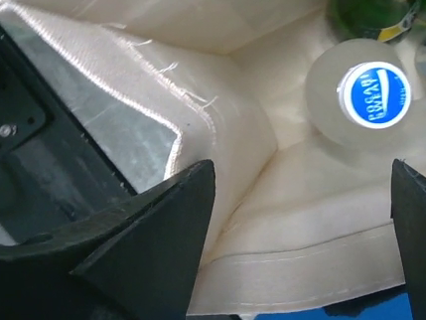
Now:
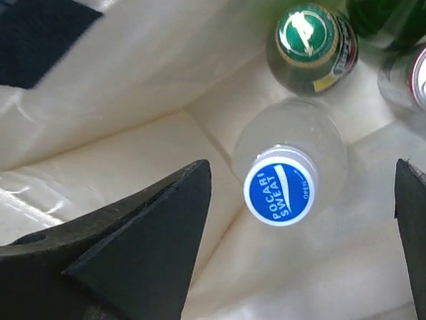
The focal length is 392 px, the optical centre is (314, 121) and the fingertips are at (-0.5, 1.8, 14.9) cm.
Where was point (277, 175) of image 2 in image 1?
[379, 78]
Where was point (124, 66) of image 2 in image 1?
out of view
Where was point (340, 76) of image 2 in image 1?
[403, 30]
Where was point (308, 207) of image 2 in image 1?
[401, 114]
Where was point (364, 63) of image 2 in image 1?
[406, 38]
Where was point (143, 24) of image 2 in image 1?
out of view
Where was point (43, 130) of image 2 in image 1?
out of view
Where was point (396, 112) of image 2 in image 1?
out of view
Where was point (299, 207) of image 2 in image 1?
[394, 111]
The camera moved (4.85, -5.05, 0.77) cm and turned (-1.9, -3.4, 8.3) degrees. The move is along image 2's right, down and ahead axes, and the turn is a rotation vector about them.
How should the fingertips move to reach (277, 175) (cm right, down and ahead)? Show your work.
Same point in image 1: (379, 78)
Lens distortion: small
Without the rotation = (379, 78) rotated by (1.9, 3.4, -8.3) degrees = (395, 53)
Shift in y = 53 - 175 = -122 px
Pixels from centre = 53 - 121 = -68 px
Depth = (focal length * move down - pixels from centre * move ahead) / shift = (392 * (-5.05) - (-68) * 0.77) / (-122) = (-1979.6 - (-52.36)) / (-122) = -1927.24 / (-122) = 15.8 cm
Right of the camera = (x - centre x) * depth / focal length = (277 - 314) * 15.8 / 392 = -1.5 cm
Down from the camera = (y - centre y) * depth / focal length = (175 - 121) * 15.8 / 392 = 2.2 cm
Offset = (right, down, depth) - fingertips = (-1.5, 2.2, 15.8) - (-0.5, 1.8, 14.9) = (-1.0, 0.4, 0.9) cm
Between the fingers? yes
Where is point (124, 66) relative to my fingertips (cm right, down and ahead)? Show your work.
Same point in image 1: out of view, so can't triangulate
Depth by eye ~ 16.6 cm
Right of the camera = (x - centre x) * depth / focal length = (124 - 314) * 16.6 / 392 = -8.0 cm
Down from the camera = (y - centre y) * depth / focal length = (66 - 121) * 16.6 / 392 = -2.3 cm
Offset = (right, down, depth) - fingertips = (-8.0, -2.3, 16.6) - (-0.5, 1.8, 14.9) = (-7.5, -4.1, 1.7) cm
Between the fingers? no
